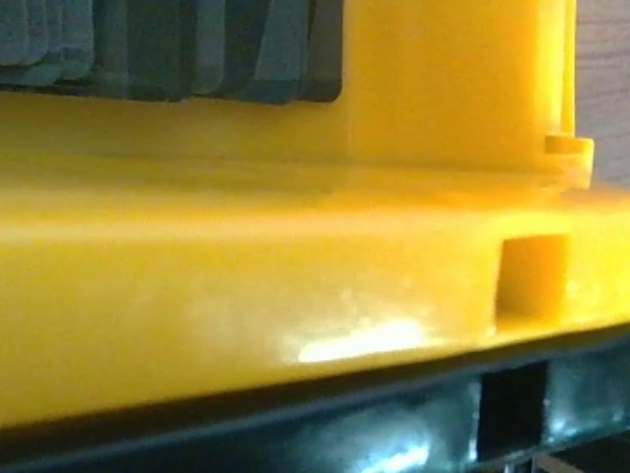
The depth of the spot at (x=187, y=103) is 10 cm.
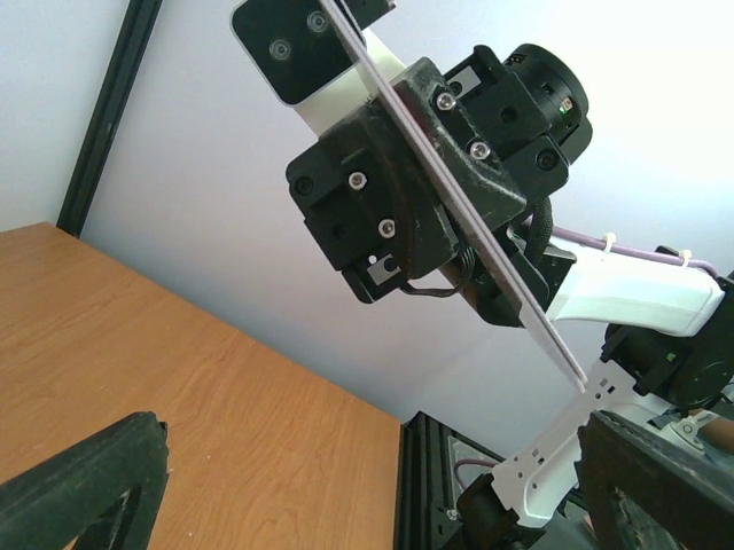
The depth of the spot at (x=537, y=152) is 16 cm.
